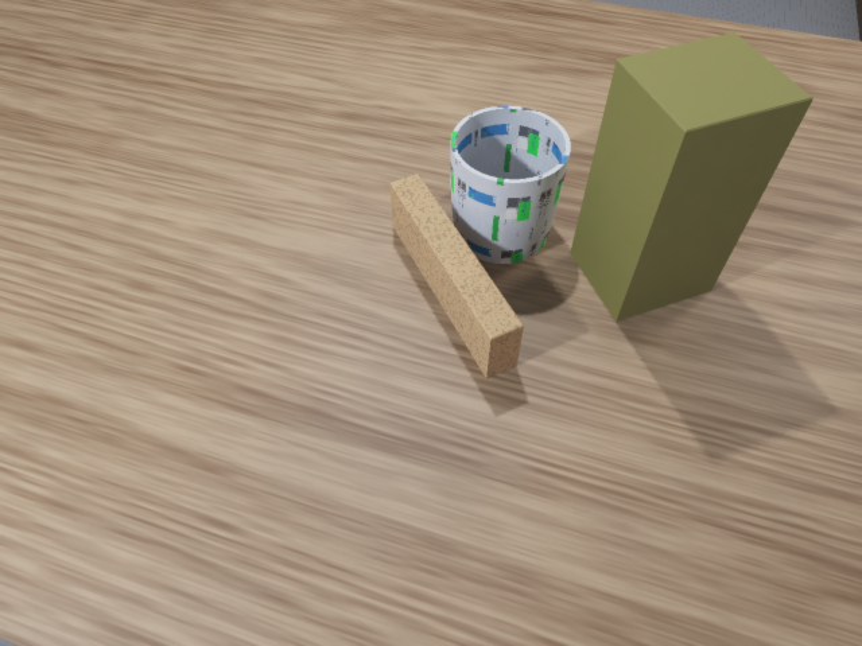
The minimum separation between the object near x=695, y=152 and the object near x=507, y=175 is 1.6 cm.
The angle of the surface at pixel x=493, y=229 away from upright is 3°.
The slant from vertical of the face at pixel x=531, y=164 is 3°.
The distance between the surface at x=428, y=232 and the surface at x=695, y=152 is 17.5 cm.
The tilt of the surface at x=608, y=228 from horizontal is 90°.
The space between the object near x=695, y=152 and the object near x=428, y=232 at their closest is 7.9 cm.
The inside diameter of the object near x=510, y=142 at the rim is 7.4 cm.
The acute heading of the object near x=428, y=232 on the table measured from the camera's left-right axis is 65°.
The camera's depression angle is 54°.
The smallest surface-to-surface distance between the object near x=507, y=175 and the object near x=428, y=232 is 1.2 cm.
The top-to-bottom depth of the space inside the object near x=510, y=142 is 7.8 cm.
